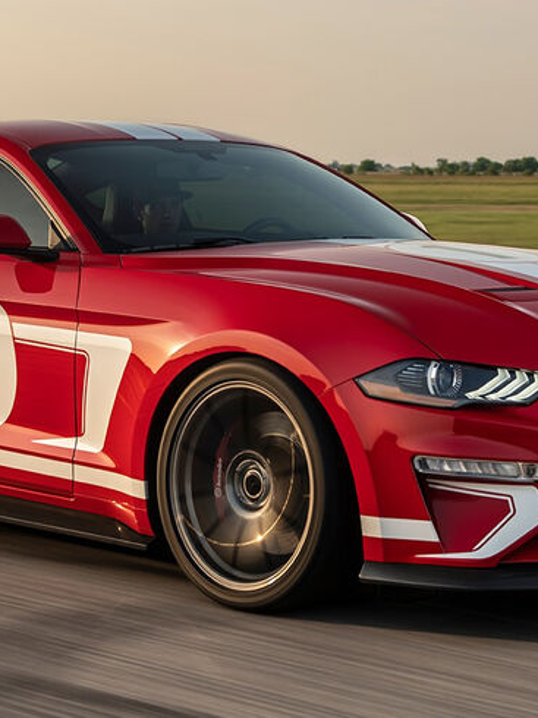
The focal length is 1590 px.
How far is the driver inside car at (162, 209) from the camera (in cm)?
519.5
